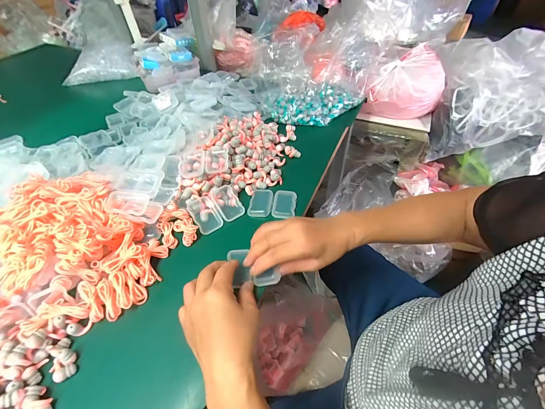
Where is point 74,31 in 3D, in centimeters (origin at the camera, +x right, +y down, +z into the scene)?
(-77.9, -67.8, 105.7)

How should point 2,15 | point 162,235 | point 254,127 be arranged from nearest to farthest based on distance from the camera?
point 162,235 < point 254,127 < point 2,15

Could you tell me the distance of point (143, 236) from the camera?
1.287 ft

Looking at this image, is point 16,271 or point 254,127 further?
point 254,127

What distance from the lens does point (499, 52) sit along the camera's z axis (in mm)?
678

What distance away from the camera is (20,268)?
1.020 feet

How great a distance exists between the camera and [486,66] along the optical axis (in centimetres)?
68.6

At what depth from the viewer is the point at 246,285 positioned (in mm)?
330

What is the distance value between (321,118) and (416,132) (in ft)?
0.992

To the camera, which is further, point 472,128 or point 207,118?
point 472,128

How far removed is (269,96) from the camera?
61.7 centimetres

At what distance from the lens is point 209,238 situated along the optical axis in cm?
40.5

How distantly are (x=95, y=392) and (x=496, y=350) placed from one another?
14.88 inches

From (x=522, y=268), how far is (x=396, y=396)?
0.169m

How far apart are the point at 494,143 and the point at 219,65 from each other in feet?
2.672

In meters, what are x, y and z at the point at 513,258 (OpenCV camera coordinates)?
(0.220, 0.049, 0.245)

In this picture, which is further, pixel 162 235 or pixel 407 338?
pixel 162 235

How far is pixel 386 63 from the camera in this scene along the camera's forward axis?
2.227ft

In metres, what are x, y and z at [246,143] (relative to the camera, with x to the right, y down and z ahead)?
(-0.047, -0.110, 0.485)

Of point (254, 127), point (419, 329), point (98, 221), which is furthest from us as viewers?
point (254, 127)

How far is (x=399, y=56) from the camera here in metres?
0.708

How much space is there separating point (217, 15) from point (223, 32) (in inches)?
1.72

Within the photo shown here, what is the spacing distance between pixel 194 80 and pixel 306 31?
30.8 cm
